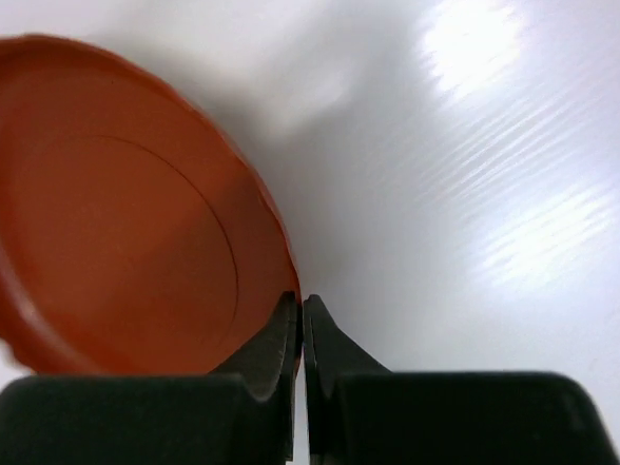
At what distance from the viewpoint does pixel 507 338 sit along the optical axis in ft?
0.55

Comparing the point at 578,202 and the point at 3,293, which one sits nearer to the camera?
the point at 578,202

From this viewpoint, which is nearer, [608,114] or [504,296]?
[608,114]

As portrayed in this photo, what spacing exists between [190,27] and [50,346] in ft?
0.52

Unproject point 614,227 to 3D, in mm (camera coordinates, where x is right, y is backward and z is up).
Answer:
(109, -148, 2)

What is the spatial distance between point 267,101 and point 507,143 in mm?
86

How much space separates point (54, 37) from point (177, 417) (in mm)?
152

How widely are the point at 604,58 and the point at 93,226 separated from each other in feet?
0.64

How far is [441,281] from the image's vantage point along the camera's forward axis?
16.5 centimetres

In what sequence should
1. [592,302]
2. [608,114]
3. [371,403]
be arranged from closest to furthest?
[371,403] < [608,114] < [592,302]

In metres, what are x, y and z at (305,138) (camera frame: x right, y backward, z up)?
(-0.002, -0.155, 0.035)

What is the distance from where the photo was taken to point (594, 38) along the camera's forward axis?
0.13 meters

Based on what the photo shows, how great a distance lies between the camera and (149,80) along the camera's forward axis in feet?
0.46

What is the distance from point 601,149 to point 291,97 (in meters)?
0.11

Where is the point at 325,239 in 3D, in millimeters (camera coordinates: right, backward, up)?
(6, -167, -3)

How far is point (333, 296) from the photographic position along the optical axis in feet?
0.57

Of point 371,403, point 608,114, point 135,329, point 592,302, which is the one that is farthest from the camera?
point 135,329

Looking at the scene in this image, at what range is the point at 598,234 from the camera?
5.88 inches

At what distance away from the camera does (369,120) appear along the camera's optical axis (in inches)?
5.85

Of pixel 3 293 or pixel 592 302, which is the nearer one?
pixel 592 302

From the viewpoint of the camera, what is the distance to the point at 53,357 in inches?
7.66

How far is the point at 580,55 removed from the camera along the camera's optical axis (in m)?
0.13

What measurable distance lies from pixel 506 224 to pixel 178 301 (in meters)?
0.14
